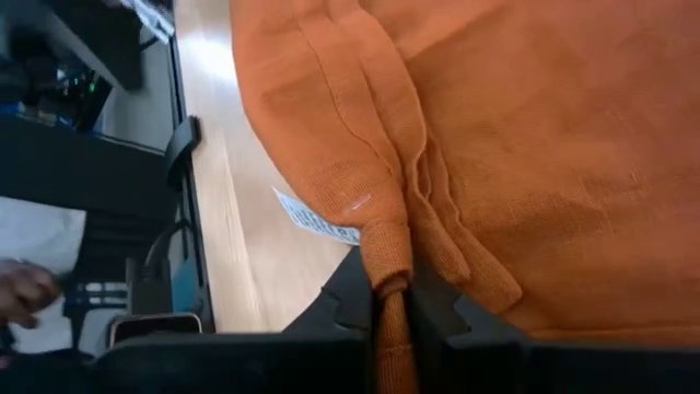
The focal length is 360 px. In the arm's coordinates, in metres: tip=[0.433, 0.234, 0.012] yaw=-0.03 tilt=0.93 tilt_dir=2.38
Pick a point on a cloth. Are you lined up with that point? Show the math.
Cloth: pixel (385, 246)
Going straight down, the gripper lands at: (421, 259)
Error right in the image ≈ 0.014 m (as if seen from straight overhead; perspective puts the point's pixel left of the landing spot)
Error up in the image ≈ 0.001 m
Image right, in the arm's axes = (cos(yaw), sin(yaw)) = (cos(-0.03), sin(-0.03)) = (1.000, -0.030)
Image up, in the arm's axes = (-sin(yaw), cos(yaw)) = (0.030, 1.000)
Move = error right × image right + error up × image up = 0.014 × (1.000, -0.030) + 0.001 × (0.030, 1.000) = (0.014, 0.001) m
New position = tip + move = (0.433, 0.234) + (0.014, 0.001) = (0.447, 0.235) m
Length of the move = √(0.014² + 0.001²) = 0.014 m
Lined up (within 0.02 m)? 0.014 < 0.02, so yes
